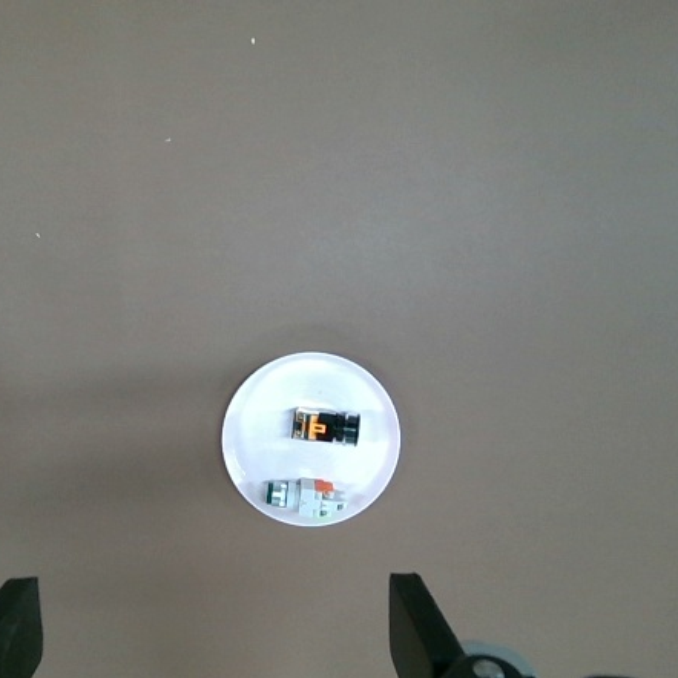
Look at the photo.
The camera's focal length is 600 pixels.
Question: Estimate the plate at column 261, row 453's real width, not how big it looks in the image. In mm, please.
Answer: 186

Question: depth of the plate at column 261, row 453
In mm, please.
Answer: 635

